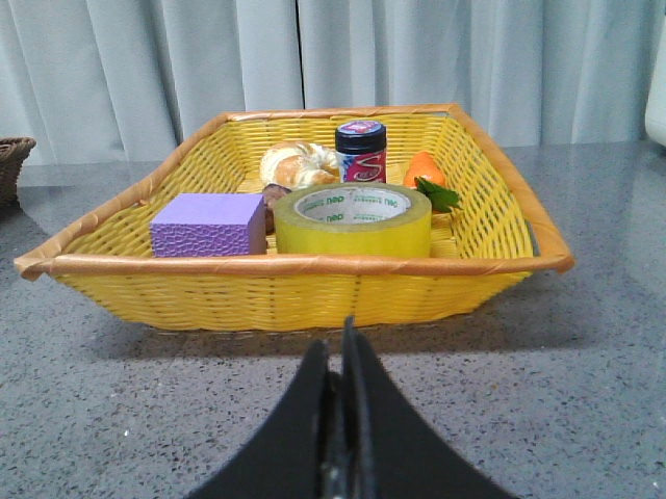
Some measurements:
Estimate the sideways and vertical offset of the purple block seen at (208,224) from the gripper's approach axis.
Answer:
Left: 78 millimetres / down: 31 millimetres.
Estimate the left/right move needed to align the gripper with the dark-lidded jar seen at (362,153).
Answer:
Right: 24 millimetres.
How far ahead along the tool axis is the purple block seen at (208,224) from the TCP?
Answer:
196 millimetres.
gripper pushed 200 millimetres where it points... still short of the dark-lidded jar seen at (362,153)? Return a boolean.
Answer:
True
